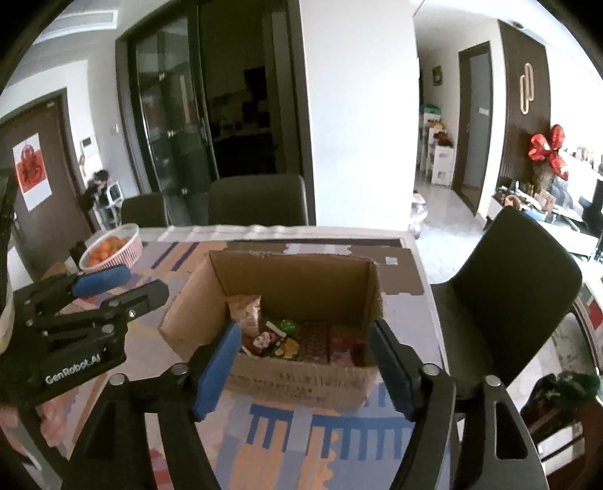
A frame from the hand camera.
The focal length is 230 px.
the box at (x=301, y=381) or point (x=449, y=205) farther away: Point (x=449, y=205).
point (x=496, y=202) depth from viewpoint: 5.2 feet.
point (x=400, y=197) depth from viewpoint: 4.2 feet.
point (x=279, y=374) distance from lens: 0.6 feet.
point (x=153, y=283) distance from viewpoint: 0.4 feet.
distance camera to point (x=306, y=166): 4.2 feet.
